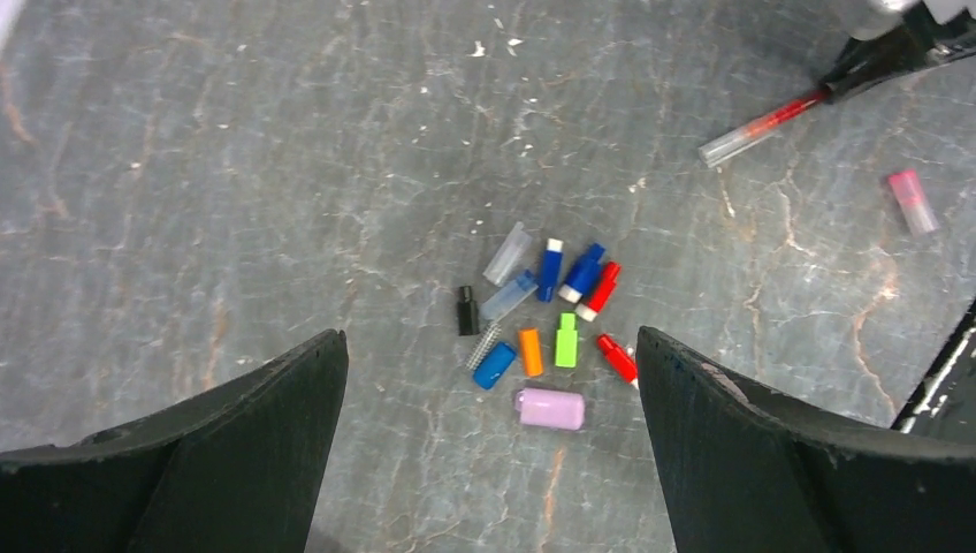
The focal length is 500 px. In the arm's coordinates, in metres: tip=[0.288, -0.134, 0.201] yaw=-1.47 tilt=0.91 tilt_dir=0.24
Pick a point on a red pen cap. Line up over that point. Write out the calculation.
Red pen cap: at (591, 305)
Where the gripper would land: (542, 310)
Error right in the picture ≈ 0.033 m
Error up in the picture ≈ 0.004 m
Picture right, in the arm's axes = (cos(yaw), sin(yaw)) = (cos(-1.47), sin(-1.47)) = (0.101, -0.995)
Picture up, in the arm's axes = (-sin(yaw), cos(yaw)) = (0.995, 0.101)
Move = error right × picture right + error up × picture up = 0.033 × (0.101, -0.995) + 0.004 × (0.995, 0.101) = (0.007, -0.032) m
Goal = tip + move = (0.288, -0.134) + (0.007, -0.032) = (0.295, -0.166) m
Length of the move = √(0.007² + (-0.032)²) = 0.033 m
Lined up already (within 0.02 m)? 0.033 ≥ 0.02, so no
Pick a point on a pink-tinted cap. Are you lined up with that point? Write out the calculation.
Pink-tinted cap: at (554, 409)
Where the gripper would land: (542, 310)
Error right in the picture ≈ 0.009 m
Error up in the picture ≈ -0.062 m
Picture right, in the arm's axes = (cos(yaw), sin(yaw)) = (cos(-1.47), sin(-1.47)) = (0.101, -0.995)
Picture up, in the arm's axes = (-sin(yaw), cos(yaw)) = (0.995, 0.101)
Move = error right × picture right + error up × picture up = 0.009 × (0.101, -0.995) + (-0.062) × (0.995, 0.101) = (-0.061, -0.015) m
Goal = tip + move = (0.288, -0.134) + (-0.061, -0.015) = (0.227, -0.149) m
Length of the move = √((-0.061)² + (-0.015)²) = 0.063 m
Lined up (within 0.02 m)? 0.063 ≥ 0.02, so no
